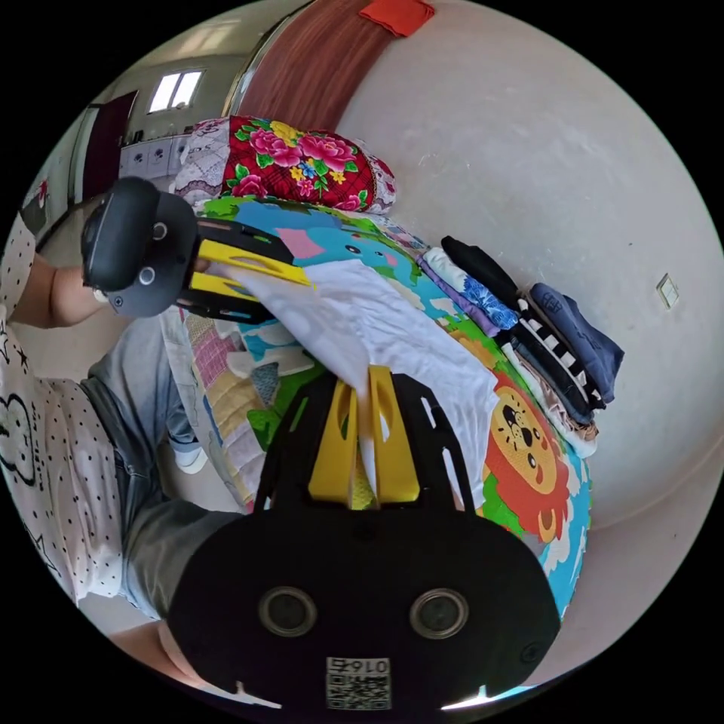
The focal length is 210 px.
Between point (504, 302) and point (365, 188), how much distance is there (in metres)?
1.027

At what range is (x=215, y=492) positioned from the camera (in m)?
0.702

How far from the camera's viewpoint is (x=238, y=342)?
31.2cm

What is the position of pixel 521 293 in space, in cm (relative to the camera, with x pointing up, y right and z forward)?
(31.6, 65.6, 71.3)

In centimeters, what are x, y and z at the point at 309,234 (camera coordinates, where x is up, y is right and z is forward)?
(48.8, -20.0, 66.3)

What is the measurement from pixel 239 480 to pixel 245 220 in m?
0.770

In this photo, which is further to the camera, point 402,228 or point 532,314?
point 402,228

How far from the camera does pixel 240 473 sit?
9.89 inches

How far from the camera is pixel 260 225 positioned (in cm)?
57.0

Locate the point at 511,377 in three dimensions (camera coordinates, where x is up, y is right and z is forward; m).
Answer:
(-0.030, 0.540, 0.671)

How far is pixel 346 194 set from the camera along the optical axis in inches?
37.66

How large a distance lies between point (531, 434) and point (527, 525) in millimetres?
288

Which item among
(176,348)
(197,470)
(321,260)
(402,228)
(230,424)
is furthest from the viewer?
(402,228)

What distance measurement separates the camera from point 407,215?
49.86 inches

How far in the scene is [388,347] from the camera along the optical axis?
40.0 centimetres

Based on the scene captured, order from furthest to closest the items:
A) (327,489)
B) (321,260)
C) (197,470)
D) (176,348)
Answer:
(197,470), (321,260), (176,348), (327,489)

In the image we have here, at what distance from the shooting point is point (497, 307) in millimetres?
703

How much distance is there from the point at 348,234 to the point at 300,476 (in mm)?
972

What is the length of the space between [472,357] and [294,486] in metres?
0.544

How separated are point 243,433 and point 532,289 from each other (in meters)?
1.031

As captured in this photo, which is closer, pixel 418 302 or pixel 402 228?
pixel 418 302

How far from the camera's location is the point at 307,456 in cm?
6.9

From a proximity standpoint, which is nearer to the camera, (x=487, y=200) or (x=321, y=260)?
(x=321, y=260)
